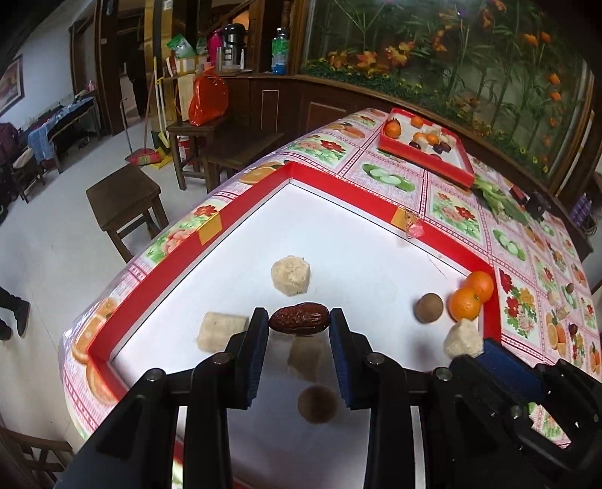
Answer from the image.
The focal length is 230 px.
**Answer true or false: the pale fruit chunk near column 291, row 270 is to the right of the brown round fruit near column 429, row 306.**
false

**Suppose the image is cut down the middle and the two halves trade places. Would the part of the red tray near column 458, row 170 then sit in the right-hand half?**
no

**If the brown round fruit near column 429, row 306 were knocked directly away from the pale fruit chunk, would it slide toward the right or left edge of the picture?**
right

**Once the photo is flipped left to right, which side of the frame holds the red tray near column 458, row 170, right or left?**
left

